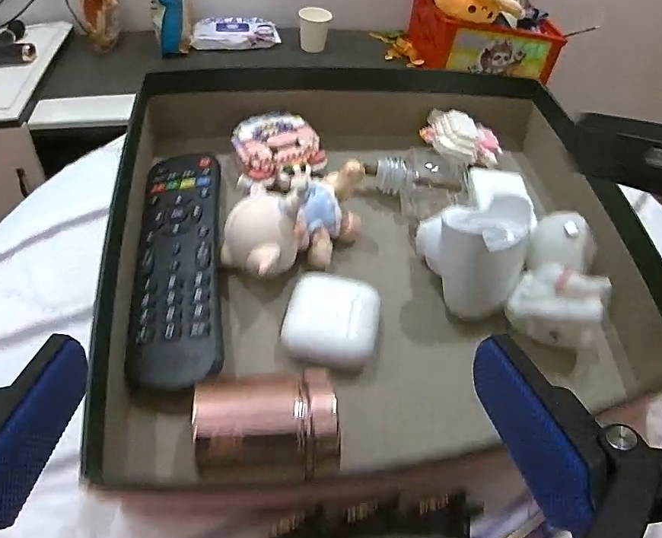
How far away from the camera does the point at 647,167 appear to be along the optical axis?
0.100 meters

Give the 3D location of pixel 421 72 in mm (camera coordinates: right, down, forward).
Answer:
(62, -127, 287)

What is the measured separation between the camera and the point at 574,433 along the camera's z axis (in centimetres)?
7.6

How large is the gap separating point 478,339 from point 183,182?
0.184 m

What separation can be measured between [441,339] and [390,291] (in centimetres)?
3.8

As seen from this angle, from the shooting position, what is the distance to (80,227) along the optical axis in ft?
0.796

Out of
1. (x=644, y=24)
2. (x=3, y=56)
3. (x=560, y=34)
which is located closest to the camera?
(x=3, y=56)

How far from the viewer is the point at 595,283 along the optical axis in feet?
0.671

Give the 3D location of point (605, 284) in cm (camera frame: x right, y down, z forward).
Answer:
(13.7, 1.2, 20.6)

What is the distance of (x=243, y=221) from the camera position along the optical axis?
21.5cm

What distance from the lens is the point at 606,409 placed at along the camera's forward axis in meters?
0.164

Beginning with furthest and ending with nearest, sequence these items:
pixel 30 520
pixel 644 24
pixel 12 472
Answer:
1. pixel 644 24
2. pixel 30 520
3. pixel 12 472

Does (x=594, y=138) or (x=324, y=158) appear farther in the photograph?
(x=324, y=158)

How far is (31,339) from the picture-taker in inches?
7.88

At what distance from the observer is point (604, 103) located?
1.371m

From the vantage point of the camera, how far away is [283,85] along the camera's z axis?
276 mm

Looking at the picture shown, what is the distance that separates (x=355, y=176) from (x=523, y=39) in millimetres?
879

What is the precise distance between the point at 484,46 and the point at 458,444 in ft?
2.991

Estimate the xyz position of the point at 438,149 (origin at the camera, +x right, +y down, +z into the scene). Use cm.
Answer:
(7.1, -7.6, 29.3)

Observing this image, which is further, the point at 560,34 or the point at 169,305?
the point at 560,34

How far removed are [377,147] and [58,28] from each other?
98.8 centimetres

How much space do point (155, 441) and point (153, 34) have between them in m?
1.034

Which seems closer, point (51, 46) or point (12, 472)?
point (12, 472)
